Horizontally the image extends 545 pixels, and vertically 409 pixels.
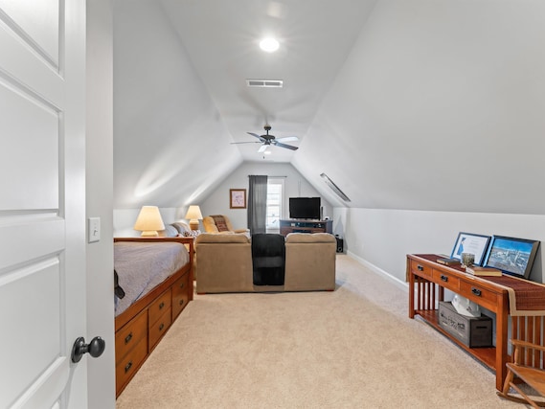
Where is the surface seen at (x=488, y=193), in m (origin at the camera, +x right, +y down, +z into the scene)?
(1.84, -0.09, 2.32)

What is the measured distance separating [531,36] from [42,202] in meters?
2.07

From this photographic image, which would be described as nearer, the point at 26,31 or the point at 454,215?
the point at 26,31

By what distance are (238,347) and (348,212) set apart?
502 cm

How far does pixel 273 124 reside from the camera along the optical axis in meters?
4.65

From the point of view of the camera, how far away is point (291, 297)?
12.4 feet

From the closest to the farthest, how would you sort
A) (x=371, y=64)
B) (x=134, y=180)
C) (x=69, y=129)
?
(x=69, y=129), (x=371, y=64), (x=134, y=180)

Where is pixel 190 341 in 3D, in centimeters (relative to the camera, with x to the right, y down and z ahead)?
(-75, 125, 258)

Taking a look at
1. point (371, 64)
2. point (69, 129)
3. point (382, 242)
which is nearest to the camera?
point (69, 129)

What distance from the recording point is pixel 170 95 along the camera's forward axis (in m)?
2.94

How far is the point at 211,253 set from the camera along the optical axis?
3894 mm

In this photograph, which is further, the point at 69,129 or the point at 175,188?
the point at 175,188

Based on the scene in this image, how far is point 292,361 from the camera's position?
2.23 m

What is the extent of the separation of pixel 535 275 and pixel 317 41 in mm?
2509

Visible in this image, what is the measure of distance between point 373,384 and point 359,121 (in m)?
2.56

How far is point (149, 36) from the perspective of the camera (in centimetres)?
215

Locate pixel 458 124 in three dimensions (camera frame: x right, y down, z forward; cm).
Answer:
(139, -59, 204)

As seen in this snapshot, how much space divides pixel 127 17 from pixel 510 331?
3.73 metres

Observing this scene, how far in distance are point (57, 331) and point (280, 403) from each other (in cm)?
152

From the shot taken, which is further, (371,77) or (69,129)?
(371,77)

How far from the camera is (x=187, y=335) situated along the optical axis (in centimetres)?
269

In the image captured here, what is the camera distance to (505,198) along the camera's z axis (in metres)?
2.20

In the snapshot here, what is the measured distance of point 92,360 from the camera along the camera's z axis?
1.35 meters
